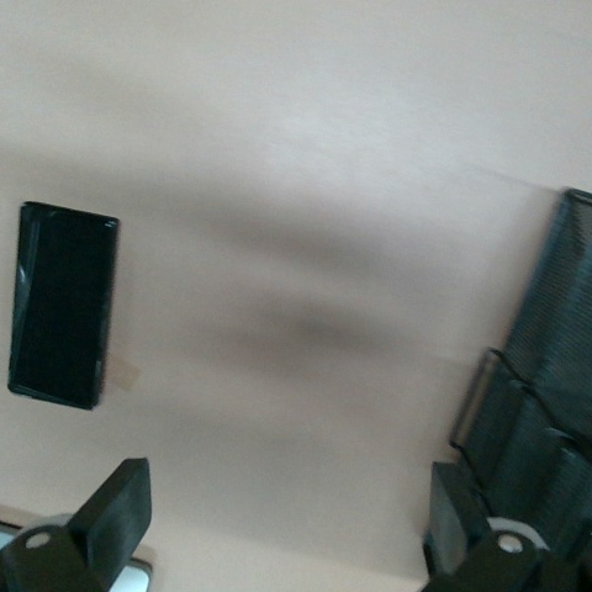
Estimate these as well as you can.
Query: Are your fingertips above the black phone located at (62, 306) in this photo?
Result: no
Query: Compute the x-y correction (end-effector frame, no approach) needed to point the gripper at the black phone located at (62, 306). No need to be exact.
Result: 19 cm left, then 3 cm up
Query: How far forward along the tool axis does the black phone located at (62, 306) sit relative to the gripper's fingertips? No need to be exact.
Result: approx. 21 cm
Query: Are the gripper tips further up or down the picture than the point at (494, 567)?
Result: up
